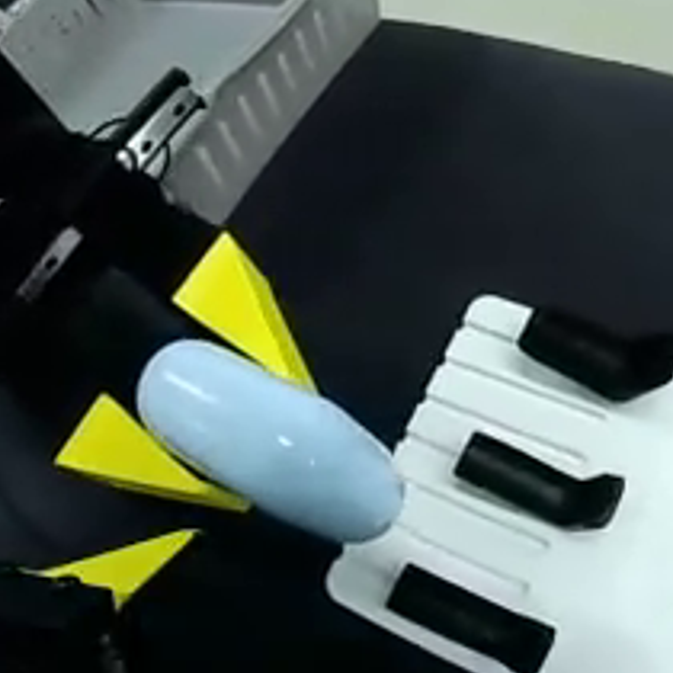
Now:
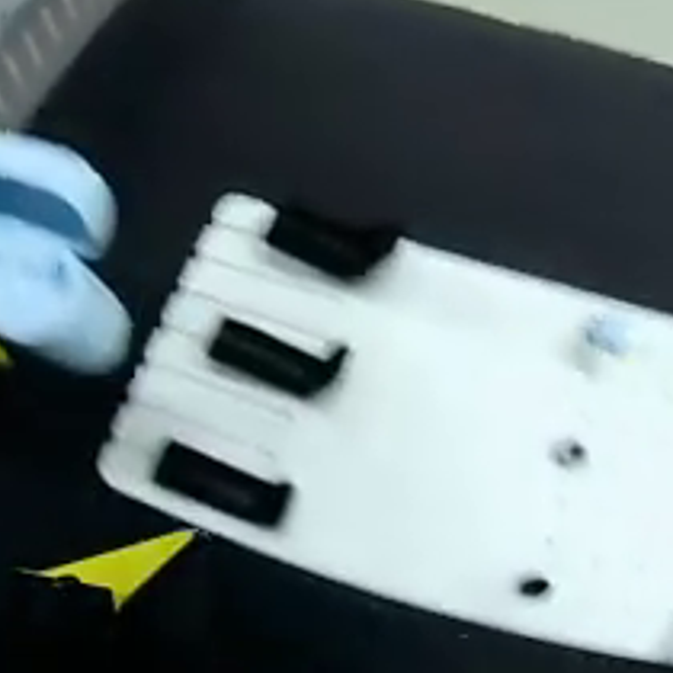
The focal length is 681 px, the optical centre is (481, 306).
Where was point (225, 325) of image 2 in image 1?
[474, 438]
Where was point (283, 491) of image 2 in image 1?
[537, 628]
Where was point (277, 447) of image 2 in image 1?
[530, 577]
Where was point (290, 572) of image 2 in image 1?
out of view
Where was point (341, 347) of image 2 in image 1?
[607, 472]
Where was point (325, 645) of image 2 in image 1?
out of view
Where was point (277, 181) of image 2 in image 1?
[531, 279]
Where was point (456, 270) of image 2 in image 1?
out of view
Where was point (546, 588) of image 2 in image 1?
out of view
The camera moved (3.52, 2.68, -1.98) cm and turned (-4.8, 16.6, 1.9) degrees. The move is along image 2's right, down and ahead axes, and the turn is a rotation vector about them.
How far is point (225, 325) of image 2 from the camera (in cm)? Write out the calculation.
In image 1: (474, 438)
Lens distortion: too large to triangulate
Depth by eye ≈ 27.4 cm
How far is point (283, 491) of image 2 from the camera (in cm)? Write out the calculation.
In image 1: (537, 628)
Lens distortion: too large to triangulate
Depth by eye ≈ 25.2 cm
